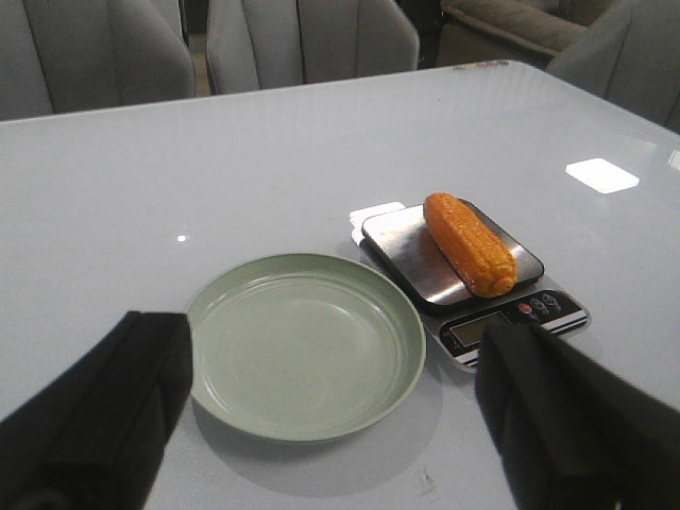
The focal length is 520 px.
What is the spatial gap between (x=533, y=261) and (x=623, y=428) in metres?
0.446

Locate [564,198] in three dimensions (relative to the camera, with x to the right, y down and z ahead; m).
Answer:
(0.285, -0.042, 0.668)

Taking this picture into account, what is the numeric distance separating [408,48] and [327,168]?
59.0 cm

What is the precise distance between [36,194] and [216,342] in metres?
0.332

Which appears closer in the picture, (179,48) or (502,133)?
(502,133)

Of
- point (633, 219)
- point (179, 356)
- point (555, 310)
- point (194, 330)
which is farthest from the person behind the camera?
point (633, 219)

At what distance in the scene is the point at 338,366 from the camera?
41.6 cm

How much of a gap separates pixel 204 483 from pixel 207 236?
0.272 m

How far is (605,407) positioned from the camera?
0.078 meters

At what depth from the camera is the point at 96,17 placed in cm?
96.9

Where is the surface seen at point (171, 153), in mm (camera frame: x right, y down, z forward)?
(-227, -104, 700)

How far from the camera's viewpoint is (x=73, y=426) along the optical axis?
0.247 feet

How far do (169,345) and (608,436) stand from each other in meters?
0.074

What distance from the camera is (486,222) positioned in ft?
1.778

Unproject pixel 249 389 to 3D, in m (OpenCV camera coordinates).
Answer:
(-0.068, 0.118, 0.390)

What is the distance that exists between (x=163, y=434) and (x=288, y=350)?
1.114 feet

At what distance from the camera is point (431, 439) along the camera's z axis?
0.378 metres

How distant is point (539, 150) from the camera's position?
774mm

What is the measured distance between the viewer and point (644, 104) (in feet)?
3.622

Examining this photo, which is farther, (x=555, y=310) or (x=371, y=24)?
(x=371, y=24)

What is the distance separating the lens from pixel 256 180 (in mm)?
657

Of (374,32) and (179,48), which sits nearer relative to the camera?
(179,48)

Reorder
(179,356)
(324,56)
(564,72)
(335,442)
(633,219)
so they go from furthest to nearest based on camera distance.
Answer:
(324,56), (564,72), (633,219), (335,442), (179,356)
